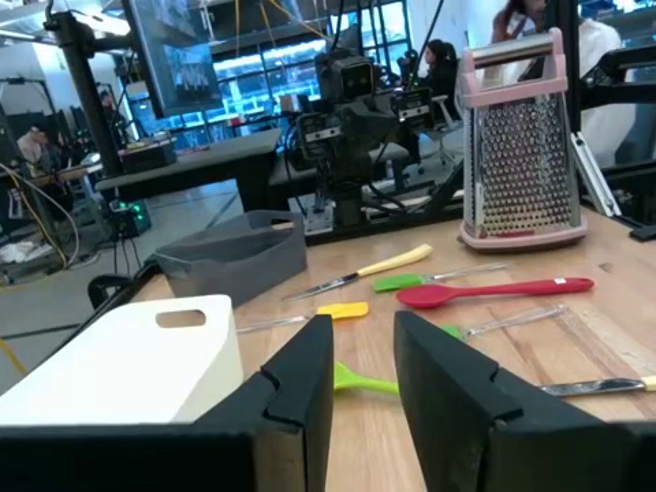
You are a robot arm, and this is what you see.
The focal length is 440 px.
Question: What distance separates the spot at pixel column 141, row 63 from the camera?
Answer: 928 mm from the camera.

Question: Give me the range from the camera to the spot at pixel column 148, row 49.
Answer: Approximately 936 mm.

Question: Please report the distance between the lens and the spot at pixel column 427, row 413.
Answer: Roughly 82 mm from the viewpoint.

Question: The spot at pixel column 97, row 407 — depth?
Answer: I'd estimate 409 mm.

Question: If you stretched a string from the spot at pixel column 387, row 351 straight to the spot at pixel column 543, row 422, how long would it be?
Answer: It's about 376 mm.

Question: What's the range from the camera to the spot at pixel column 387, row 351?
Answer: It's about 424 mm away.

